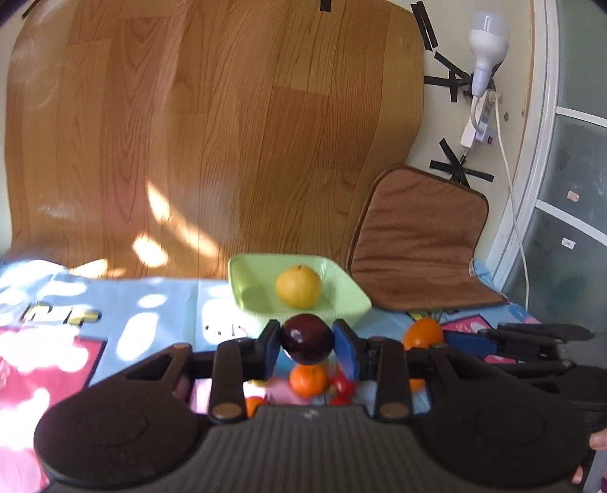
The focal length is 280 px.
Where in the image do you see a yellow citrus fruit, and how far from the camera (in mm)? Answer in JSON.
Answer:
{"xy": [298, 286], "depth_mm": 389}

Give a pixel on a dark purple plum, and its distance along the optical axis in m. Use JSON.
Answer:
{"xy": [306, 338], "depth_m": 0.137}

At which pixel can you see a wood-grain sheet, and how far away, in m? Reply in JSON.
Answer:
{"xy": [213, 133], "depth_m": 0.378}

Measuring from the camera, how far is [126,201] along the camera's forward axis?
0.39 m

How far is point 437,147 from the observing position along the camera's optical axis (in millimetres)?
517

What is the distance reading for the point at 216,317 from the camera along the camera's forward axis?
14.05 inches

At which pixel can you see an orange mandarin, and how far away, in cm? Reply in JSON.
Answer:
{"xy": [308, 379], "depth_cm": 26.1}

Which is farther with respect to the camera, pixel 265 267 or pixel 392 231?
pixel 392 231

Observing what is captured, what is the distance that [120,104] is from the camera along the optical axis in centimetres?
31.0

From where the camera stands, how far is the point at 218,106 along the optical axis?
36.1 centimetres

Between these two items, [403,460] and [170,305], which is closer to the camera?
[403,460]

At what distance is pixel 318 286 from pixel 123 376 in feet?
1.11

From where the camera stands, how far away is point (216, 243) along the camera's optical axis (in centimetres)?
47.8

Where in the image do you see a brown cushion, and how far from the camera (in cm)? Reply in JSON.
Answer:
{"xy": [417, 243], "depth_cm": 58.7}

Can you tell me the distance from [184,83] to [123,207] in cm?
22.4

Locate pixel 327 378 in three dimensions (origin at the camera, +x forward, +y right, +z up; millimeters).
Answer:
(269, 17, -120)

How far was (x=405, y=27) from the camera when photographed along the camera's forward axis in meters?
0.37

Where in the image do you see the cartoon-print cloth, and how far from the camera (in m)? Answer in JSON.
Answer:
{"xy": [144, 303], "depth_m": 0.347}

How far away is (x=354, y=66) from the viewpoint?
1.245 ft

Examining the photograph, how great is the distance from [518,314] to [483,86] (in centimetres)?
48.6

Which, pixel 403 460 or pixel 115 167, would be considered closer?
pixel 403 460

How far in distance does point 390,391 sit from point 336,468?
1.19 inches

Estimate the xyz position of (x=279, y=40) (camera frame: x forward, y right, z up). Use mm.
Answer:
(329, -47, 332)
